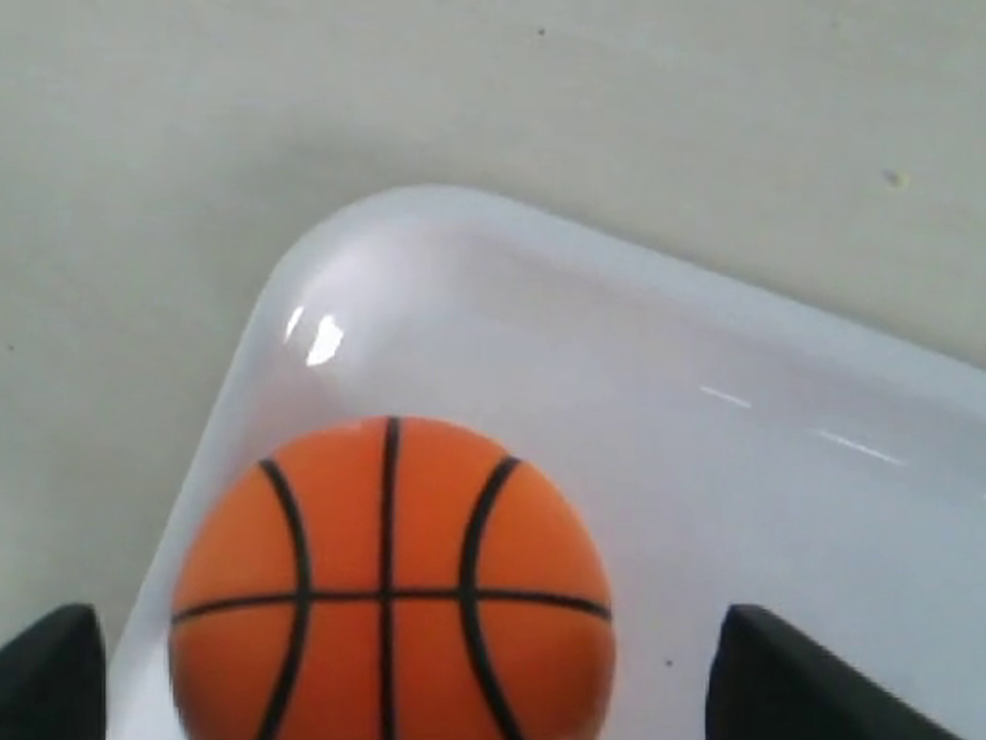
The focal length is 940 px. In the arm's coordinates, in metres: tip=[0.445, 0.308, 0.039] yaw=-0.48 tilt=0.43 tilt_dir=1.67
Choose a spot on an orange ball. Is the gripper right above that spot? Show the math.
Orange ball: pixel (394, 639)
Where the gripper would land: (411, 674)
Offset right in the image ~ 0.002 m
Offset up in the image ~ 0.008 m
Image right, in the arm's axes = (cos(yaw), sin(yaw)) = (cos(-0.48), sin(-0.48)) = (0.887, -0.462)
Image up, in the arm's axes = (-sin(yaw), cos(yaw)) = (0.462, 0.887)
Move = offset right * image right + offset up * image up = 0.002 * (0.887, -0.462) + 0.008 * (0.462, 0.887) = (0.005, 0.006) m
Target = tip + move = (0.445, 0.308) + (0.005, 0.006) = (0.450, 0.314) m
Distance to move = sqrt(0.005**2 + 0.006**2) = 0.008 m
Lined up (within 0.02 m)? 0.008 < 0.02, so yes
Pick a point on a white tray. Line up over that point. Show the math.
White tray: pixel (750, 446)
Where the gripper would land: (411, 674)
Offset right in the image ~ 0.045 m
Offset up in the image ~ 0.029 m
Image right, in the arm's axes = (cos(yaw), sin(yaw)) = (cos(-0.48), sin(-0.48)) = (0.887, -0.462)
Image up, in the arm's axes = (-sin(yaw), cos(yaw)) = (0.462, 0.887)
Move = offset right * image right + offset up * image up = 0.045 * (0.887, -0.462) + 0.029 * (0.462, 0.887) = (0.053, 0.005) m
Target = tip + move = (0.445, 0.308) + (0.053, 0.005) = (0.498, 0.313) m
Distance to move = sqrt(0.053**2 + 0.005**2) = 0.053 m
Lined up already (within 0.02 m)? 0.053 >= 0.02, so no
